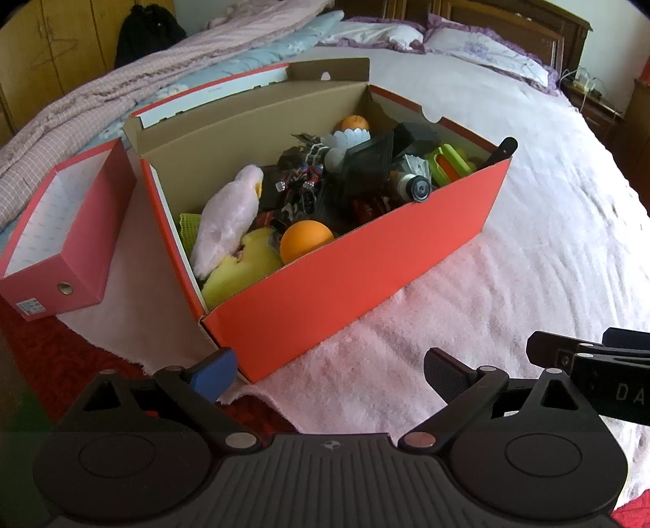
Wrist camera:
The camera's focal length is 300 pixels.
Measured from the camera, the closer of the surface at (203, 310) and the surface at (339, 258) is the surface at (203, 310).
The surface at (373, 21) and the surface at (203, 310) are 1.87 meters apart.
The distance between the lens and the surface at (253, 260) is 0.25 meters.
